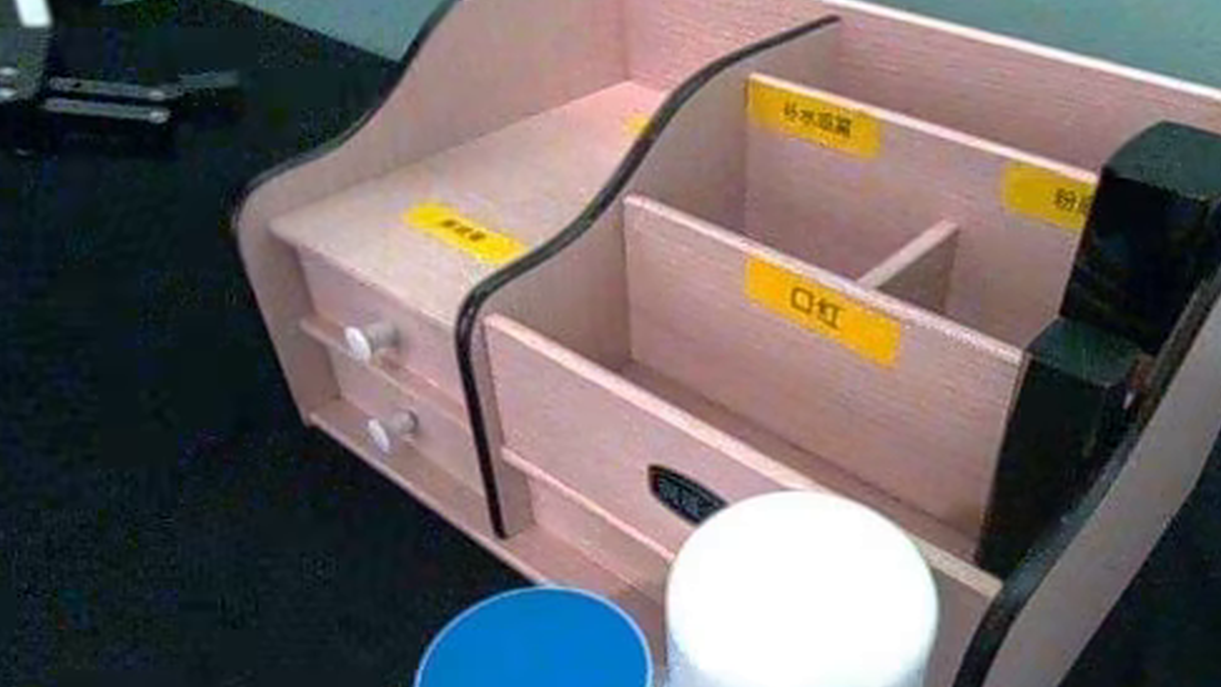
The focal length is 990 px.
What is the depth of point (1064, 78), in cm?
30.3
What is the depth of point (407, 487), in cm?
34.8
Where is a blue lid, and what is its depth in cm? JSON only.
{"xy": [535, 675], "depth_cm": 22.4}
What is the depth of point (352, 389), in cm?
36.5
